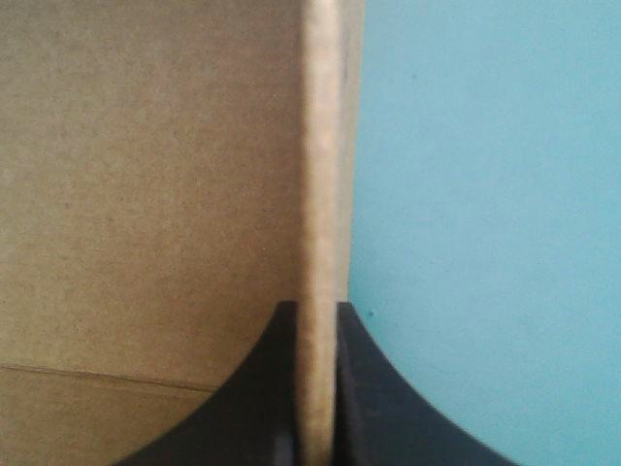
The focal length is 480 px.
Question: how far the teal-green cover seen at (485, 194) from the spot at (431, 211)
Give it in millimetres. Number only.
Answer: 40

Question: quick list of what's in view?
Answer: Brown cardboard, teal surface, dark gripper fingers

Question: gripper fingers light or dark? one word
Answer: Dark

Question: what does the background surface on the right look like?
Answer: Plain, flat, teal-blue surface

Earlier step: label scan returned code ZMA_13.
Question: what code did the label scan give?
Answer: The label scan gave ZMA_13.

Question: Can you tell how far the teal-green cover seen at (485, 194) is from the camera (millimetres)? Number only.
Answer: 343

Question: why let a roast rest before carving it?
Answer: Resting helps the meat hold on to its juices when it's cut.

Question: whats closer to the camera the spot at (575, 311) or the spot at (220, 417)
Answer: spot at (220, 417)

